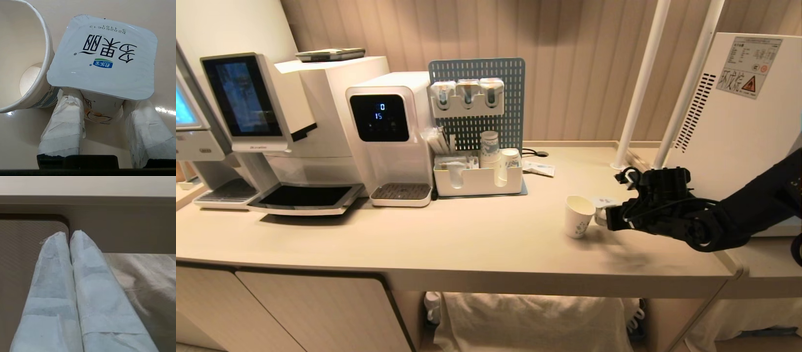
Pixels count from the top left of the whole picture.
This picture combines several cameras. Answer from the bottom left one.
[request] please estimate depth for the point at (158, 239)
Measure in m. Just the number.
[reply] 0.511
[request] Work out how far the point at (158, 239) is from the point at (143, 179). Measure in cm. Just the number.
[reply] 8.7
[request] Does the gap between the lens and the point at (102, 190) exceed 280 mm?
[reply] yes
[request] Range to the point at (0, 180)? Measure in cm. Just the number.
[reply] 46.6
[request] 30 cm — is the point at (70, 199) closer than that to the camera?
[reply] no
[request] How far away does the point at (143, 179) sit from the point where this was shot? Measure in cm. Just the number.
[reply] 48.5
